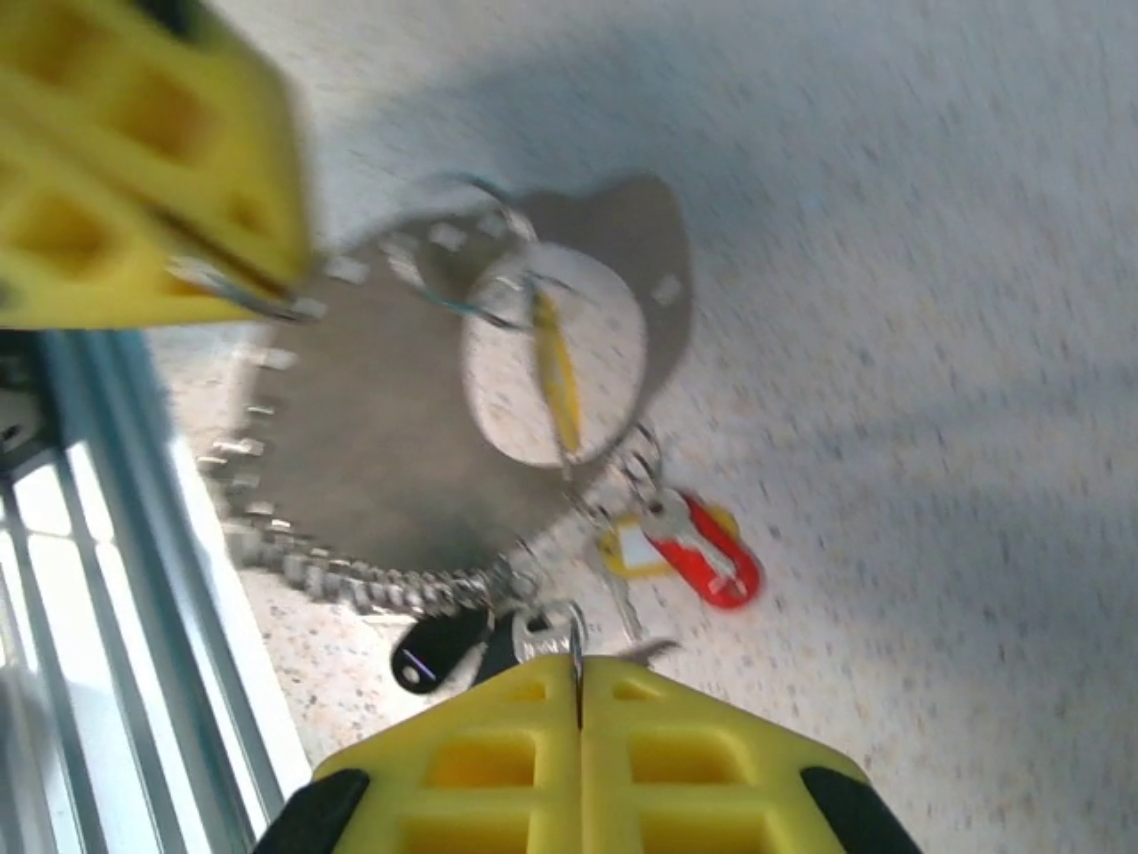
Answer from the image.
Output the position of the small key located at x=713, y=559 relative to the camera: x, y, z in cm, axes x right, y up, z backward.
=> (4.9, -4.3, -23.9)
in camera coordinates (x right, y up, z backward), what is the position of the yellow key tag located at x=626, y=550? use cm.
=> (2.0, -4.2, -25.1)
